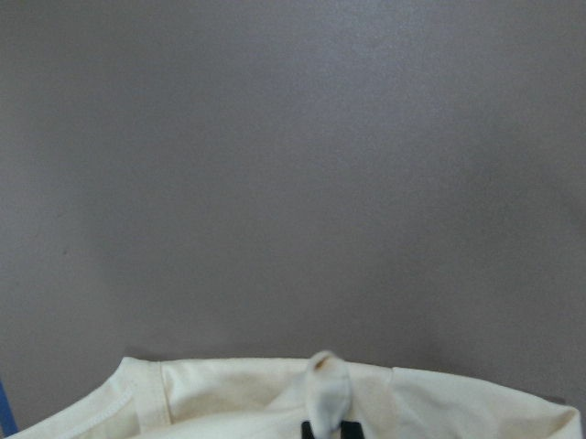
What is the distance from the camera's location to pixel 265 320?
21.2 centimetres

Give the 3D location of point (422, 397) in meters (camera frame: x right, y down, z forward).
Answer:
(0.057, 0.079, 0.187)

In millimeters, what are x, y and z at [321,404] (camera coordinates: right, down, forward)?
(12, 80, 182)

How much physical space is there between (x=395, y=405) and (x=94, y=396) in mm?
159

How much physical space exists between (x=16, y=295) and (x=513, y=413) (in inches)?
10.54

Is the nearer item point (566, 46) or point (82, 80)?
point (566, 46)

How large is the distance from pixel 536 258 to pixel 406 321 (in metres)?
0.06

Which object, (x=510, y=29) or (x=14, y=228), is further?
(x=14, y=228)

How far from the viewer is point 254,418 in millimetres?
195

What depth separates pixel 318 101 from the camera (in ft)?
0.70

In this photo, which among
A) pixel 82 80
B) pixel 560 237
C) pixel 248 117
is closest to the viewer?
pixel 560 237

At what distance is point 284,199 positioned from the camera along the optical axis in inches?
8.41

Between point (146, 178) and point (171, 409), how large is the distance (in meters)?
0.12

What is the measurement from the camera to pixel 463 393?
18.7cm

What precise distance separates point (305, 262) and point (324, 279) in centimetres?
1.3

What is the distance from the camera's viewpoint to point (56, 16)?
251 mm

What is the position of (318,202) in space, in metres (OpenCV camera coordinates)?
(0.012, -0.008, 0.210)

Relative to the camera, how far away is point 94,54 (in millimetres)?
244

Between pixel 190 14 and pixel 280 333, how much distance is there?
178mm

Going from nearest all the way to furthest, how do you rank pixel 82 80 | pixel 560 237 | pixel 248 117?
pixel 560 237 < pixel 248 117 < pixel 82 80

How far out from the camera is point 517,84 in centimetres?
19.3

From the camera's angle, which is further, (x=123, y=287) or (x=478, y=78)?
(x=123, y=287)

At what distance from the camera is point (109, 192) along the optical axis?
0.24 meters
